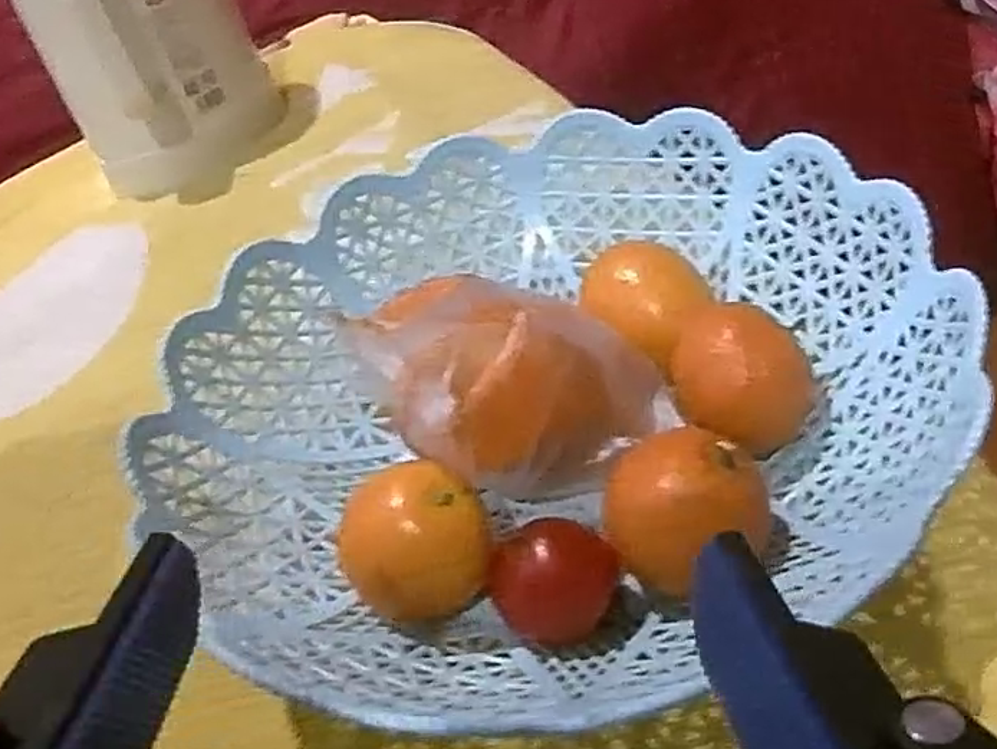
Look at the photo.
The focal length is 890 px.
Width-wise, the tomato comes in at 30 mm.
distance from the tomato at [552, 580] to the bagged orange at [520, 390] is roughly 43 mm
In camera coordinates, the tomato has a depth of 188 mm.
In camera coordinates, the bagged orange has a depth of 200 mm.
